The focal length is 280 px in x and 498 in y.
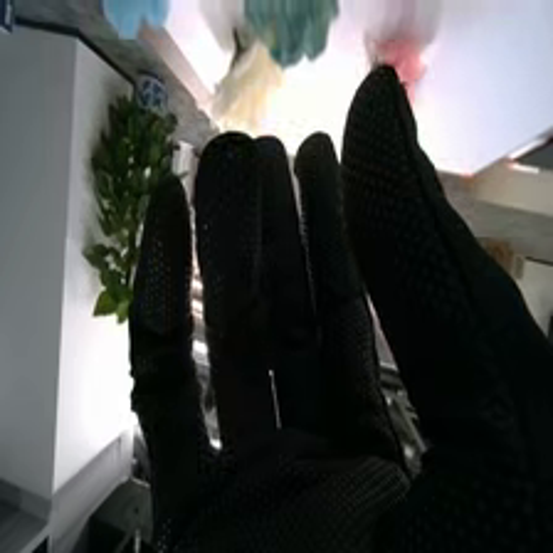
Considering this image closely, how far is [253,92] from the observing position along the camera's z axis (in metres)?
0.20

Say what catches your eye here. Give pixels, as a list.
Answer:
- leafy green plant [127, 186]

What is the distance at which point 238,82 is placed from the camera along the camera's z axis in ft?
0.67

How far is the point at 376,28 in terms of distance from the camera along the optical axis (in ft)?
0.60

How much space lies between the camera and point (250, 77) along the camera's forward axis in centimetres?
20.1
